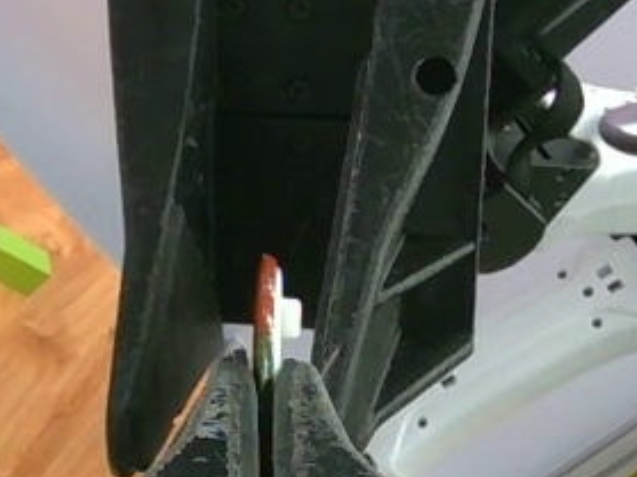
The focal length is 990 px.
Question: Judge whether pixel (389, 119) lies more than 9 cm away from the camera.
Answer: yes

Question: between pixel (587, 62) and pixel (498, 62) which is further from camera
Tell me briefly.
Answer: Pixel (587, 62) lies farther out.

Question: Report the depth difference of pixel (90, 322) with respect to pixel (170, 416). Tell me briefly.
Answer: 54.7 cm farther.

Question: Please tell me the depth of pixel (432, 190) as seen from the camera. Tell me briefly.
Answer: Close to 21.7 cm.

Question: What's the 3D distance pixel (90, 322) to pixel (389, 119)? Tell me briefly.
Answer: Estimated: 57.2 cm.

Question: How far from the camera would you say pixel (423, 87) is? Tell me briefly.
Answer: It's 19.8 cm away.

